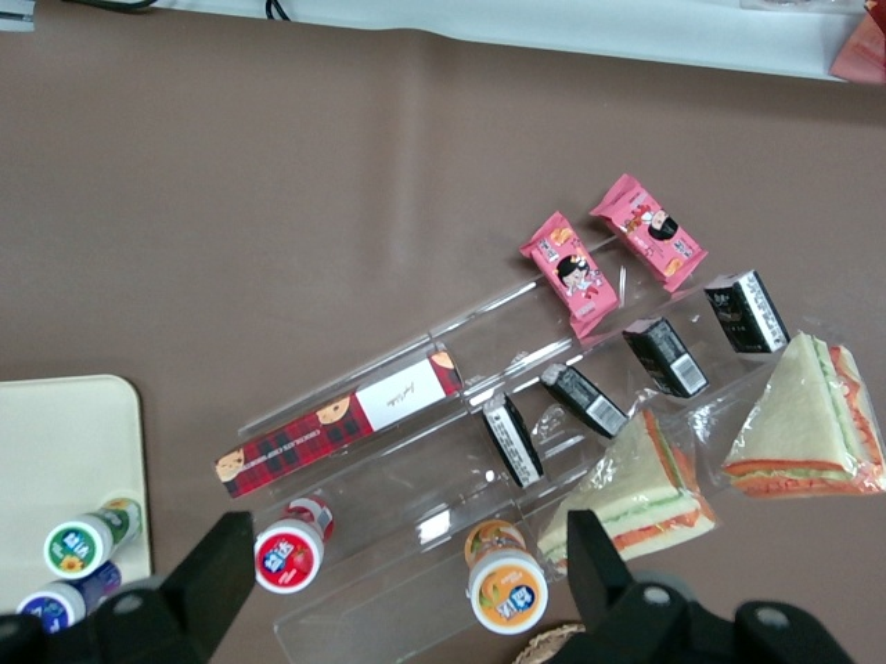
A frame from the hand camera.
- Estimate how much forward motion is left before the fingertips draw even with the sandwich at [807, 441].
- The forward distance from the fingertips along the tool axis to the sandwich at [807, 441] is 8.9 inches.
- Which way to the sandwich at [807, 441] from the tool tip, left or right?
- Compared with the jaws, the sandwich at [807, 441] is off to the right.
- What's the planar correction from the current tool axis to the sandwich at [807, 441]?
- To center the sandwich at [807, 441] on the tool axis, the gripper moves 10.6 inches right and 2.2 inches down.
